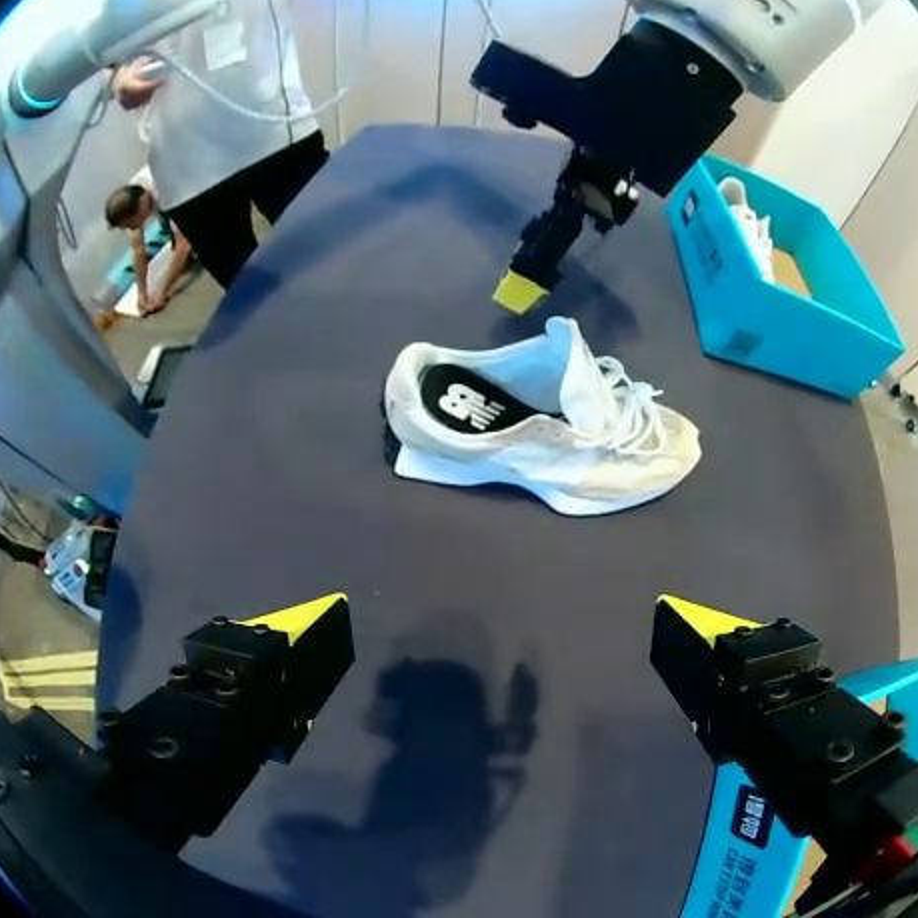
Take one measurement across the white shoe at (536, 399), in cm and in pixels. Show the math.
Physical span ~ 15.4 cm
Endpoints: (526, 338), (557, 513)
Span in the image = sqrt((557 - 526)**2 + (513 - 338)**2) = 178 px
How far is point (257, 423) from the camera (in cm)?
38.5
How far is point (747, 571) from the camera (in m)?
0.371
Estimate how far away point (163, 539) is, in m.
0.318
